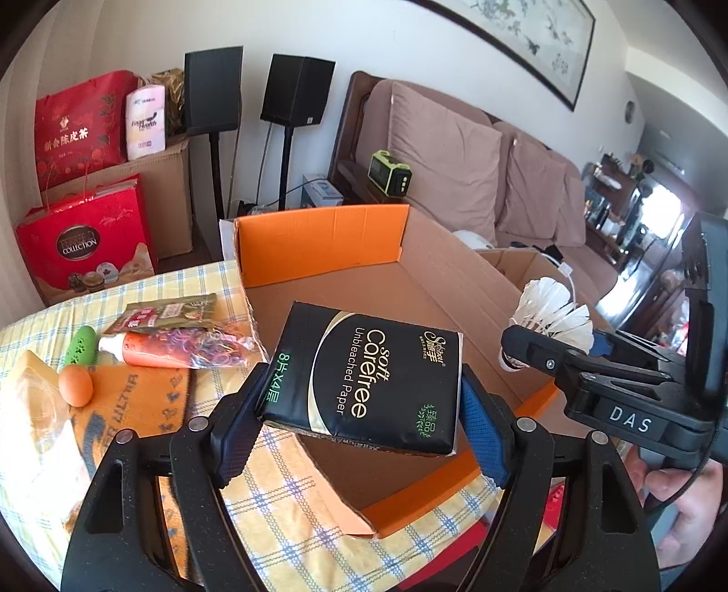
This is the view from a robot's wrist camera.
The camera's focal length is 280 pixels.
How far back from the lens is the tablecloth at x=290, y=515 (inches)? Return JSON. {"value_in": 6.2}
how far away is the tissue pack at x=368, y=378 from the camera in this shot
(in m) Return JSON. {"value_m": 0.095}
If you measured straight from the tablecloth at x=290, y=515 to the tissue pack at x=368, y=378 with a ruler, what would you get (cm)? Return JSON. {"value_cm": 15.9}
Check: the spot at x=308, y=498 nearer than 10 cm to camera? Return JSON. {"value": false}
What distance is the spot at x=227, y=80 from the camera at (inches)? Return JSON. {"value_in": 17.6}
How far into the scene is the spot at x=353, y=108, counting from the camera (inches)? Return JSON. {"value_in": 33.4}
